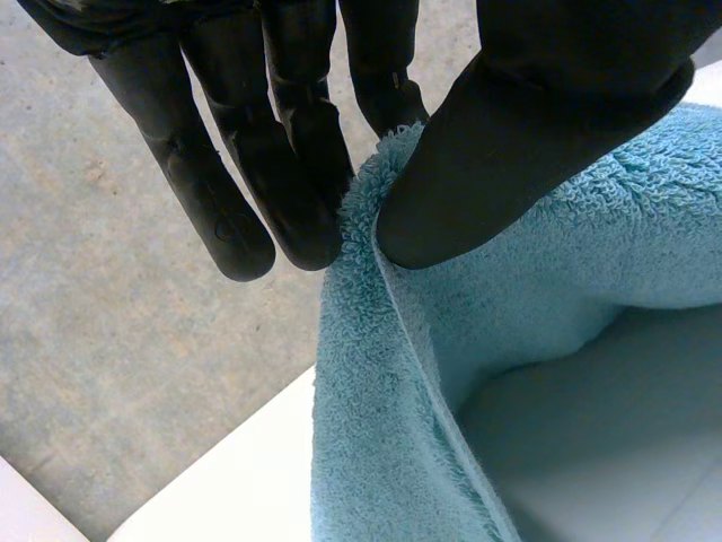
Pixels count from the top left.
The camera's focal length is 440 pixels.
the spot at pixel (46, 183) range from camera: 59 cm.
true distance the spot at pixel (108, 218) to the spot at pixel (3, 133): 16 cm.
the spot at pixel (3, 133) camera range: 57 cm.
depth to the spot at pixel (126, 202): 62 cm.
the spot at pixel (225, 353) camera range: 66 cm.
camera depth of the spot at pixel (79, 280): 60 cm.
